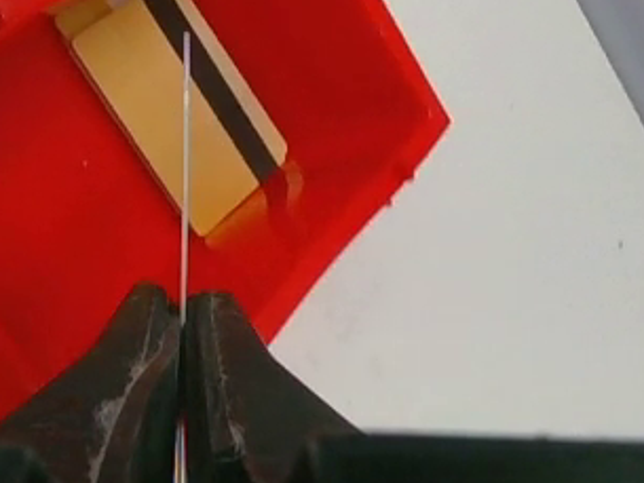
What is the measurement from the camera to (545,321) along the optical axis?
0.458 metres

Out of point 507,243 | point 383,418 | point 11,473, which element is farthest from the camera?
point 507,243

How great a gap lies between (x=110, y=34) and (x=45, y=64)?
26 mm

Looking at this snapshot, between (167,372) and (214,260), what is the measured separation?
0.617 ft

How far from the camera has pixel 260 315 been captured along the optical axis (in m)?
0.239

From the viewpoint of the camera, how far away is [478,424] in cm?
41.6

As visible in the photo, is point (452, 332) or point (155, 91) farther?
point (452, 332)

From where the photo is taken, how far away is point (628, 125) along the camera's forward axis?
52.7 centimetres

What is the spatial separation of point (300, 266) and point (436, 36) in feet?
0.686

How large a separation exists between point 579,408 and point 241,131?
0.263 metres

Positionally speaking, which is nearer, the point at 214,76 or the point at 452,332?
the point at 214,76

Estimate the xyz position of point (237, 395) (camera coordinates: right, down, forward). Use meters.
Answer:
(-0.010, 0.017, 0.092)

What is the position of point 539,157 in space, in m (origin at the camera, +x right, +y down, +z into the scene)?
(0.115, -0.046, 0.465)

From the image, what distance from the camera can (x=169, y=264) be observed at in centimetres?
29.9

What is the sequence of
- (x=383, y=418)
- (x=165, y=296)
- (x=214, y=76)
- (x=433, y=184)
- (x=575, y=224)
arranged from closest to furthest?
(x=165, y=296), (x=214, y=76), (x=383, y=418), (x=433, y=184), (x=575, y=224)

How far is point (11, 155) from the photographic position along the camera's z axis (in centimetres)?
26.1

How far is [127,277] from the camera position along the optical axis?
0.946ft

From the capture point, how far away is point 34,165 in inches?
10.47

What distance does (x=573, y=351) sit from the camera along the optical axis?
472mm

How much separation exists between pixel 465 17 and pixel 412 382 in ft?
0.613

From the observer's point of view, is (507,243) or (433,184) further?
(507,243)

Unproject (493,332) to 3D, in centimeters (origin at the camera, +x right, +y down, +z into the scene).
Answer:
(8.3, 4.4, 42.9)

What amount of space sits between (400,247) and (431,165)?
0.047m
